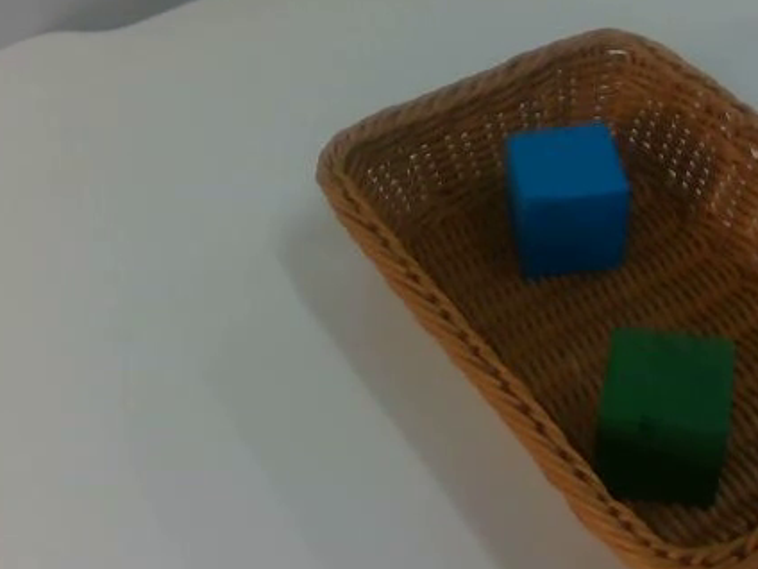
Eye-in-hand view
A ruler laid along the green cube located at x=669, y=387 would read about 67 mm.
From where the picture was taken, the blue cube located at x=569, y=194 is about 498 mm away.
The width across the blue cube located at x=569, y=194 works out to 53 mm.
